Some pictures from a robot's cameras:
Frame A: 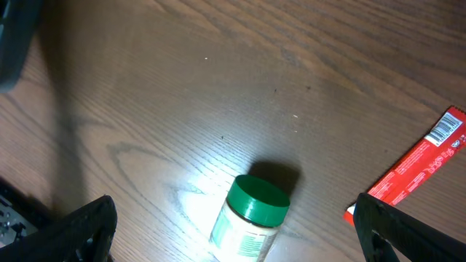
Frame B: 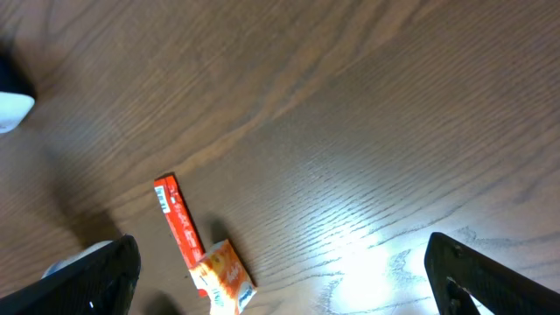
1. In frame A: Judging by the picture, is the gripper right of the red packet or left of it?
Left.
